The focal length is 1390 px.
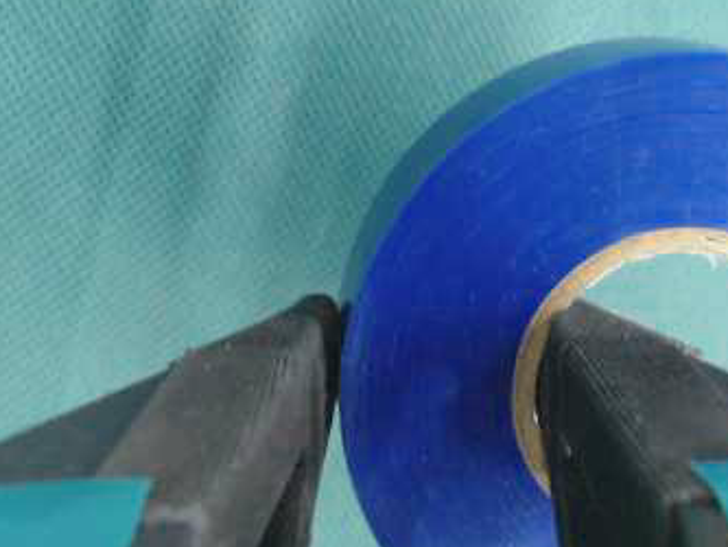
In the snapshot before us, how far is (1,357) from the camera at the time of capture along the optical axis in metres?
0.213

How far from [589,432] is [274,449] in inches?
1.04

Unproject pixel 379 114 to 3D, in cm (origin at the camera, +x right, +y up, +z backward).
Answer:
(0.2, 2.5, -21.6)

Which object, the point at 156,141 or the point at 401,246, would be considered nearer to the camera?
the point at 401,246

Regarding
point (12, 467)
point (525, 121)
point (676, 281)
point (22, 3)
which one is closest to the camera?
point (12, 467)

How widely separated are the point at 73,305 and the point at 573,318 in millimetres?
98

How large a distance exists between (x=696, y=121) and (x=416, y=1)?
0.080 meters

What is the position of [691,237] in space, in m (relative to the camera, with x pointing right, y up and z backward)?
(0.034, 0.004, -0.144)

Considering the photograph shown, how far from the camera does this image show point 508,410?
0.147 meters

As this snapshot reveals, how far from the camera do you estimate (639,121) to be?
0.461ft

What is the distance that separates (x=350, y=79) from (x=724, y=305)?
0.075 metres

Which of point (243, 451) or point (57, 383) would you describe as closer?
point (243, 451)

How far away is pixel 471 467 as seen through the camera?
0.487 ft

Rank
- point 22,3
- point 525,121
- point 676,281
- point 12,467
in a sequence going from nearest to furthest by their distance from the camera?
point 12,467, point 525,121, point 22,3, point 676,281

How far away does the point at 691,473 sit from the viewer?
91 mm

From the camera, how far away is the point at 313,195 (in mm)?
217

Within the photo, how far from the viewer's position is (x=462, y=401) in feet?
0.481

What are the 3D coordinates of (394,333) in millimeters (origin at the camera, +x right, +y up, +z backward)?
(3, -6, -144)

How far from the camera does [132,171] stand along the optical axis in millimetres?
210

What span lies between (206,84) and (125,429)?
10.6cm

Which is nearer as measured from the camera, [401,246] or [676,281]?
[401,246]

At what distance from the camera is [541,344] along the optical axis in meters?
0.146
